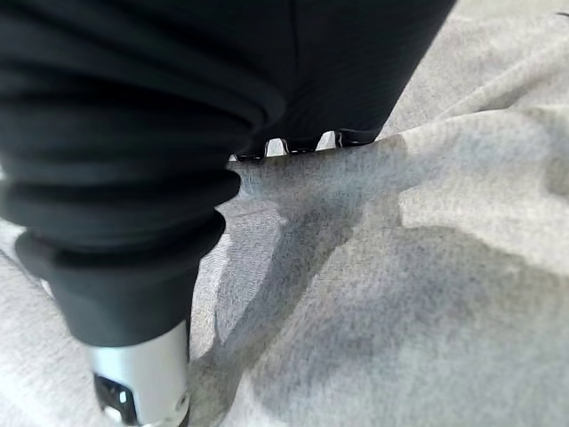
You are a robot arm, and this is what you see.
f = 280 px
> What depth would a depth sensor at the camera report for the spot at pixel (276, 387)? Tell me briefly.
It's roughly 3.4 in from the lens.
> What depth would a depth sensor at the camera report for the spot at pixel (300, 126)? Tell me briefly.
It's roughly 3.4 in from the lens.
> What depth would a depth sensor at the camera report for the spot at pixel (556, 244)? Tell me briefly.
It's roughly 4.0 in from the lens.
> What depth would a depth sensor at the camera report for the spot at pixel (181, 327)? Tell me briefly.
It's roughly 2.8 in from the lens.
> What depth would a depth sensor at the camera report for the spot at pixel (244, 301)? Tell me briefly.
It's roughly 4.1 in from the lens.
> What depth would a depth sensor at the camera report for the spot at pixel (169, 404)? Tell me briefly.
It's roughly 2.9 in from the lens.
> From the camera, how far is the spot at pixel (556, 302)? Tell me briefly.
The spot at pixel (556, 302) sits about 3.6 in away.
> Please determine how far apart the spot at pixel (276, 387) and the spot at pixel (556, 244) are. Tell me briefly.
The distance is about 4.4 in.
